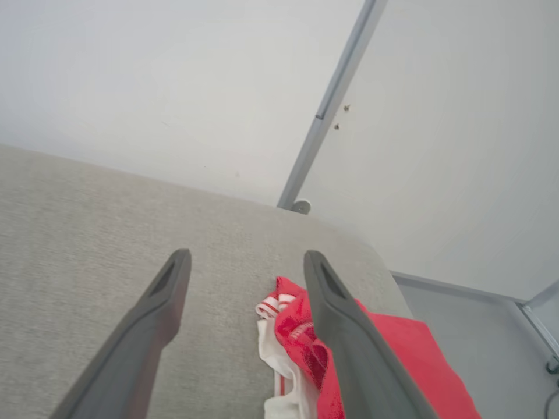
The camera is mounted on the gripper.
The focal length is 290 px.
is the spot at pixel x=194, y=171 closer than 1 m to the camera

yes

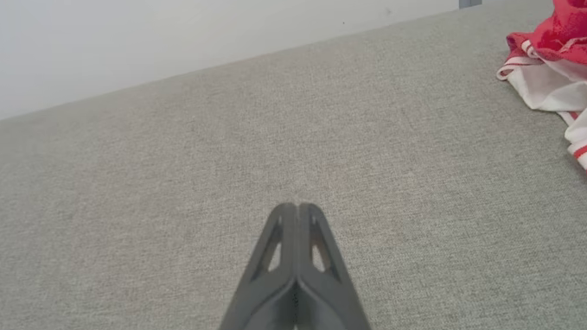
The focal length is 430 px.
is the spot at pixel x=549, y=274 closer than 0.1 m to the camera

no

